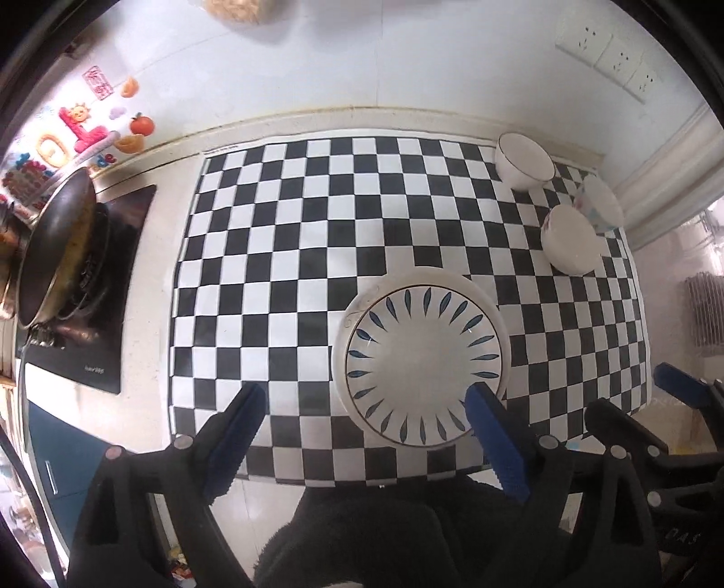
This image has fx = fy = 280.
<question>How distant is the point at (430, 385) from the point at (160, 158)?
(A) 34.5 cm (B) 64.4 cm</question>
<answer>B</answer>
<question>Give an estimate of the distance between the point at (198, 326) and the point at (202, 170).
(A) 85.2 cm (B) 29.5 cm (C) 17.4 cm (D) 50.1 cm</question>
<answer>B</answer>
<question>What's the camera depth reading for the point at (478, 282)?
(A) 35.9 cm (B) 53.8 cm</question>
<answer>A</answer>
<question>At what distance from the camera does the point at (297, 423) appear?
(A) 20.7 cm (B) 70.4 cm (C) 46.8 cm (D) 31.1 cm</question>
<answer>D</answer>
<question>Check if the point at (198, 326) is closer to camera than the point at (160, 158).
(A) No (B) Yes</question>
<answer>B</answer>
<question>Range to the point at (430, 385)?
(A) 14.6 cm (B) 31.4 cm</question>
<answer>B</answer>
